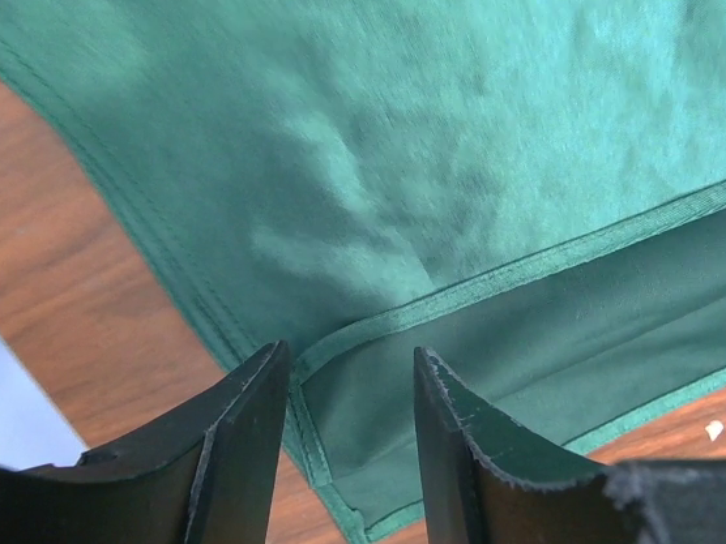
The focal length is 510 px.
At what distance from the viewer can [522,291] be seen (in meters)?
0.171

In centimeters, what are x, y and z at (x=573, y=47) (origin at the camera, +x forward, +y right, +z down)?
(14.3, 6.1, -6.5)

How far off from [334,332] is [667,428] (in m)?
0.143

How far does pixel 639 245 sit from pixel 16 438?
224mm

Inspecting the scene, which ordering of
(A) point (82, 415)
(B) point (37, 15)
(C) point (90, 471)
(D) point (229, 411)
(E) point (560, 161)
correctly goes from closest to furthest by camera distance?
1. (C) point (90, 471)
2. (D) point (229, 411)
3. (B) point (37, 15)
4. (E) point (560, 161)
5. (A) point (82, 415)

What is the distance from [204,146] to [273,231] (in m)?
0.031

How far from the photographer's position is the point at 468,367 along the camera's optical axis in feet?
0.575

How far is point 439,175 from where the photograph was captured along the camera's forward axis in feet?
0.508

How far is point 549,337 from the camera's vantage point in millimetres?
175

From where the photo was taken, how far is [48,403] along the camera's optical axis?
174 millimetres

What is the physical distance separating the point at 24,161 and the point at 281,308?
3.31 inches

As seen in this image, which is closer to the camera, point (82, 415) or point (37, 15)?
point (37, 15)

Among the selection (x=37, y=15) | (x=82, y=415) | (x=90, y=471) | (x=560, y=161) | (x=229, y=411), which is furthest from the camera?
(x=82, y=415)

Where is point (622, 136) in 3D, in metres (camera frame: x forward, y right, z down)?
(0.154, 0.080, -0.042)

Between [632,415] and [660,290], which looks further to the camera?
[632,415]

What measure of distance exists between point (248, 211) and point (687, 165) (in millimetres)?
140

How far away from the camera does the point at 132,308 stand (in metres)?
0.164

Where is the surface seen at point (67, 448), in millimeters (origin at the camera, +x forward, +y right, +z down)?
(182, -105, 62)

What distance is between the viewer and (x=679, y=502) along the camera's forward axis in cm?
3.1

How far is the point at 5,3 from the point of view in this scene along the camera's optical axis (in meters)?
0.130

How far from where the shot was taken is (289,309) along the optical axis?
6.60 inches

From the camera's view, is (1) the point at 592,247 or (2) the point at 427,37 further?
(1) the point at 592,247
